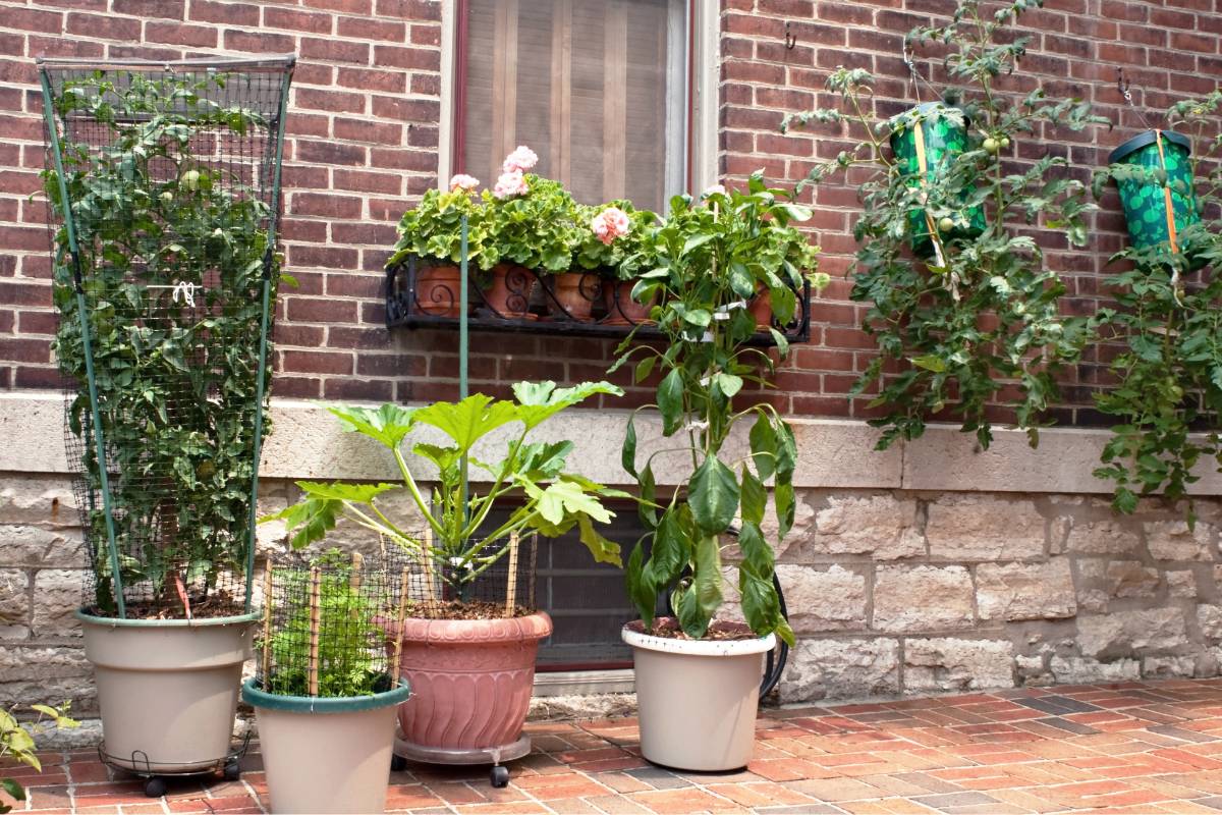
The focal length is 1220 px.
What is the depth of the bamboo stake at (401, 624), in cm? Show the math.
Edge pixels: (406, 567), (395, 681)
Real span ≈ 29.3 cm
Apparent span = √((406 − 395)² + (681 − 567)²) = 115 px
Distance = focal length × real span ÷ apparent span = 1220 × 29.3 ÷ 115 = 310.8 cm
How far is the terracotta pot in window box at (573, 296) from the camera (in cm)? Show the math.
Edge pixels: (577, 272), (577, 320)
Real span ≈ 15.8 cm
Apparent span = 320 − 272 = 48 px
Distance = focal length × real span ÷ apparent span = 1220 × 15.8 ÷ 48 = 401.6 cm
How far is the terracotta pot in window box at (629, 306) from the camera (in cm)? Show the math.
Edge pixels: (605, 302), (652, 302)
Real span ≈ 15.7 cm
Apparent span = 652 − 605 = 47 px
Distance = focal length × real span ÷ apparent span = 1220 × 15.7 ÷ 47 = 407.5 cm
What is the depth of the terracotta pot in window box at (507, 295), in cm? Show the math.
Edge pixels: (510, 264), (510, 318)
Real span ≈ 17.3 cm
Apparent span = 318 − 264 = 54 px
Distance = focal length × real span ÷ apparent span = 1220 × 17.3 ÷ 54 = 390.9 cm
